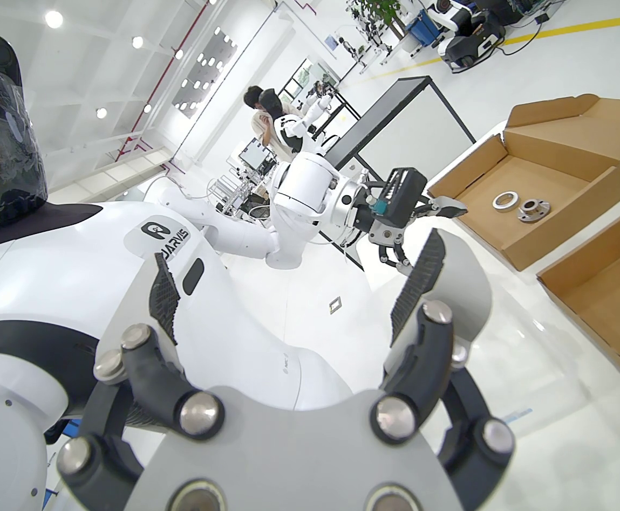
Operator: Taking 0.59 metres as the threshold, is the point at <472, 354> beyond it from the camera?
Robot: Nope
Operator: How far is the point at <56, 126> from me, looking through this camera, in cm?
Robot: It's about 354.1 centimetres away.
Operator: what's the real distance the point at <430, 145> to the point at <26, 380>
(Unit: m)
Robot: It's about 1.235 metres.
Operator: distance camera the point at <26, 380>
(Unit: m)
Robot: 0.221 metres or so.
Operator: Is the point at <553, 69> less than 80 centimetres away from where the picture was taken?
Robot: Nope
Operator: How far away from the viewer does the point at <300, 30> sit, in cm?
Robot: Roughly 419.5 centimetres from the viewpoint.
